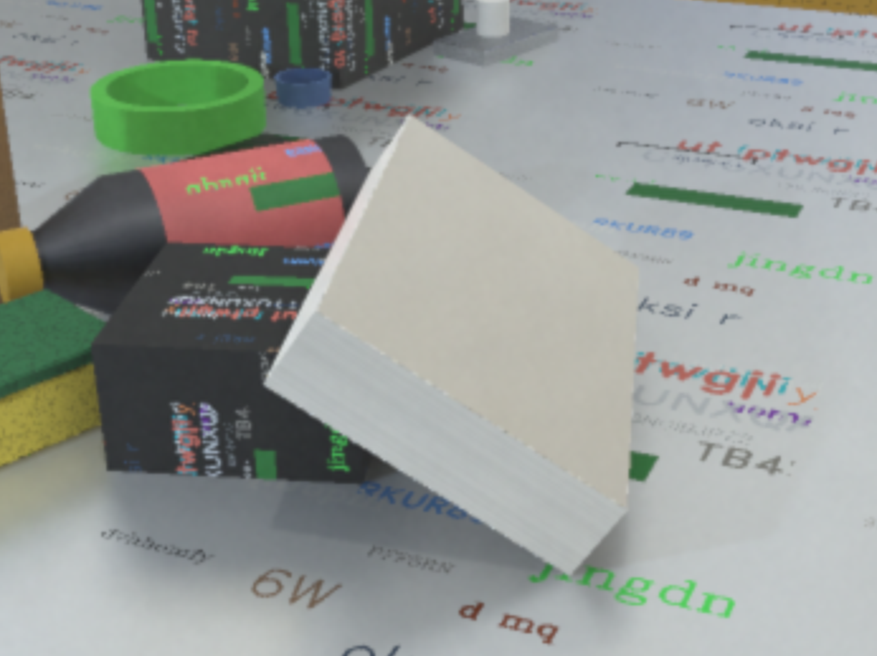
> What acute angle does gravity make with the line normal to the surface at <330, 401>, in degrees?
90 degrees.
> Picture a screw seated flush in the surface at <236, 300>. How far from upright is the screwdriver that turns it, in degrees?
0 degrees.
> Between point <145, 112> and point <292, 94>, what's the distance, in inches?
4.0 inches.
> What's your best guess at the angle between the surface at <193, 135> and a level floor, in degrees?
90 degrees.
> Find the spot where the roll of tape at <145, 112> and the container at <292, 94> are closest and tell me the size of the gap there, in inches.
0.6 inches.
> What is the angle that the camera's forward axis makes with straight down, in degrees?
63 degrees.
